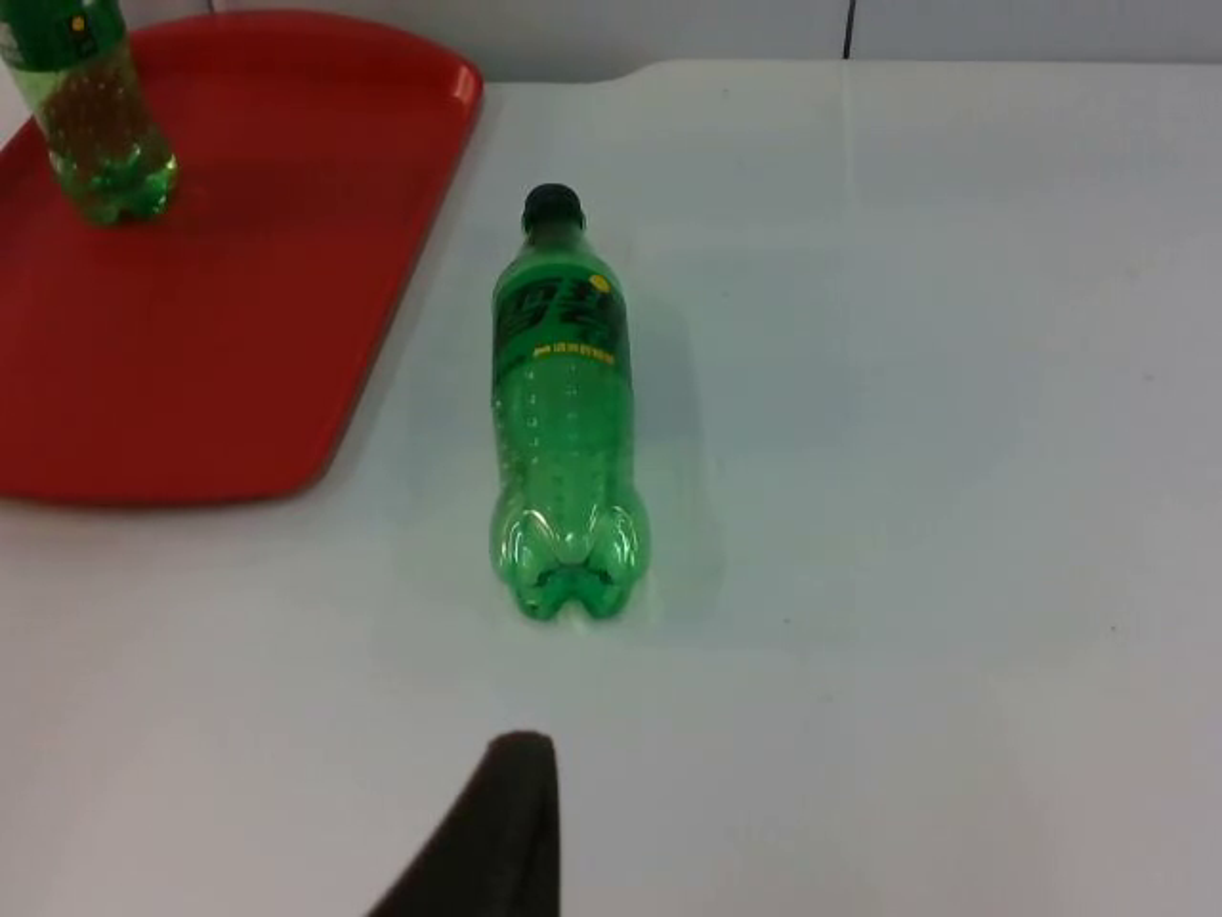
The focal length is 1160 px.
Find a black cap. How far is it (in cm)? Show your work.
Pixel: (554, 201)
Edges: (526, 208), (580, 205)
Apparent size = √((580 - 526)² + (208 - 205)²) = 54 px
Real size ≈ 2.6 cm
Distance = focal length · real size / apparent size = 1160 · 2.6 / 54 = 55.9 cm
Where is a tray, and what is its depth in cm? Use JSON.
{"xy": [188, 352], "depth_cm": 56.7}
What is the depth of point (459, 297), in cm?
59.4
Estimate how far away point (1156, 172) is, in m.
0.65
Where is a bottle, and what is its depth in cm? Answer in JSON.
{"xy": [569, 530], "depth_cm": 43.9}
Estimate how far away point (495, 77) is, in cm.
75.1
